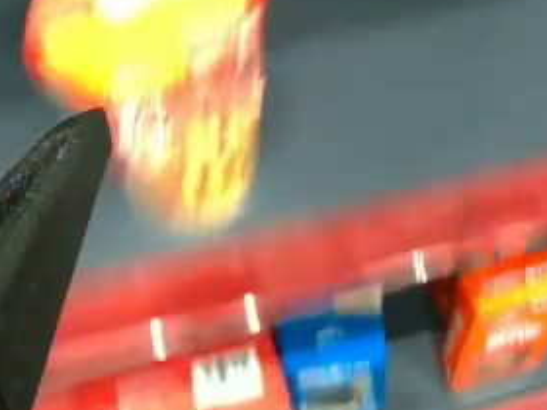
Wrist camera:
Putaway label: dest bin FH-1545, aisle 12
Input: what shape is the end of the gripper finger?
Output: tapered to a point
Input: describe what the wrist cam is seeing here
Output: A dark pointed gripper finger comes in from the left over a grey surface, with a blurry red and yellow item near its tip. A red shelf edge or rail runs diagonally across the view. Below it are colorful packages, including a blue one and an orange one.
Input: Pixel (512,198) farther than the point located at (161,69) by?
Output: Close to 8.8 cm.
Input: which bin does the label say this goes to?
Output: FH-1545
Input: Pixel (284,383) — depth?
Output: Roughly 52.3 cm.
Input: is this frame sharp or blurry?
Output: blurry, looks like motion blur
